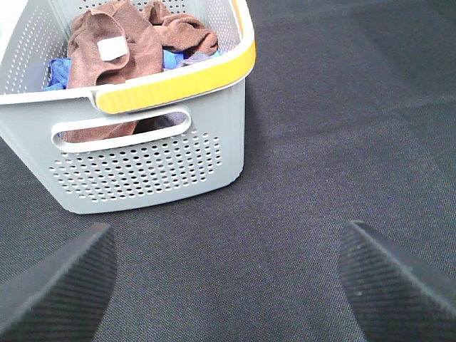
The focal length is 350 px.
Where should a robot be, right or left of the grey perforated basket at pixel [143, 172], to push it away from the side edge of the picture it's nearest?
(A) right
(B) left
(B) left
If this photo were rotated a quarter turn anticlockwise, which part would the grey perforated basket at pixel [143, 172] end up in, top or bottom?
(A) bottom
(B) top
(A) bottom
